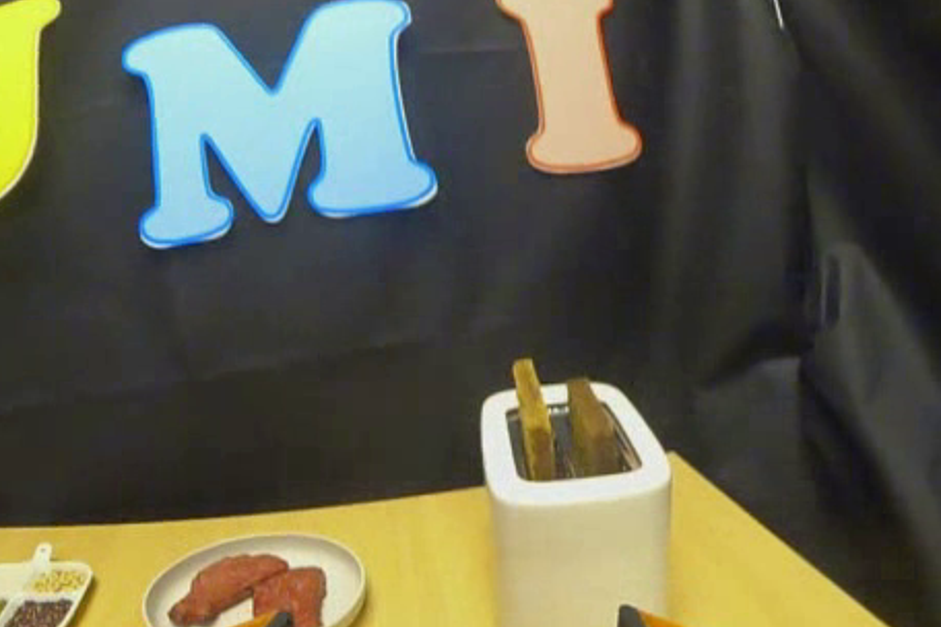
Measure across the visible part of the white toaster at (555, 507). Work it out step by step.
Real size ≈ 10.8 cm
Edges: (492, 513), (671, 498)
Size in pixels = √((671 - 492)² + (513 - 498)²) = 180 px
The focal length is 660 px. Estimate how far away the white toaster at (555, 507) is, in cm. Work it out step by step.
Depth = focal length · real size / size in pixels = 660 · 10.8 / 180 = 39.6 cm
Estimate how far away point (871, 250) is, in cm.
71.0
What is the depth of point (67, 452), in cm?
73.1
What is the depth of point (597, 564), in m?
0.384
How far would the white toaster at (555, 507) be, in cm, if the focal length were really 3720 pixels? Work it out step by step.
Depth = focal length · real size / size in pixels = 3720 · 10.8 / 180 = 223.2 cm
